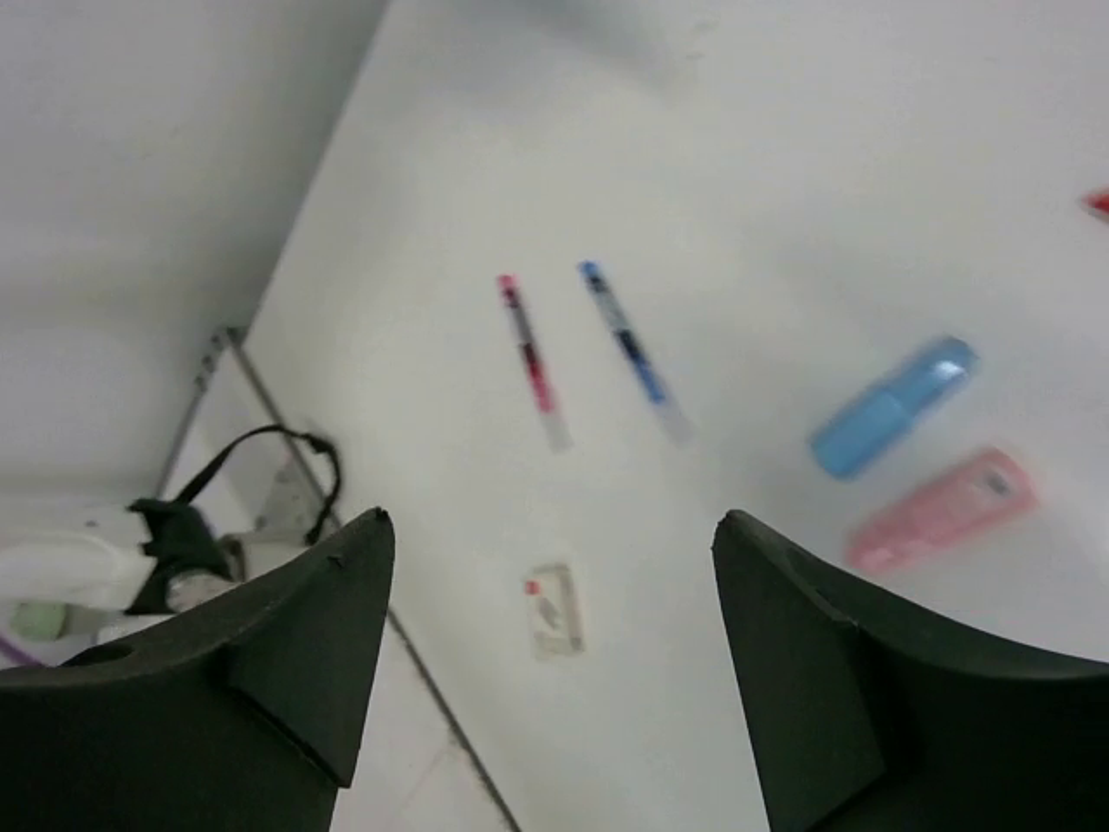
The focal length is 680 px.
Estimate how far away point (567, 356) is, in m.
0.46
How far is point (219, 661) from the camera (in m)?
0.07
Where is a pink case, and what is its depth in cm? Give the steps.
Position in the image: (983, 493)
Opposite edges: (848, 552), (1025, 472)
Size in the image = sqrt((1025 - 848)**2 + (552 - 472)**2) = 194 px
Physical size ~ 8.4 cm
Depth = focal length * physical size / size in the image = 680 * 8.4 / 194 = 29.4 cm
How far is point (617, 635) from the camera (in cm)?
42.4
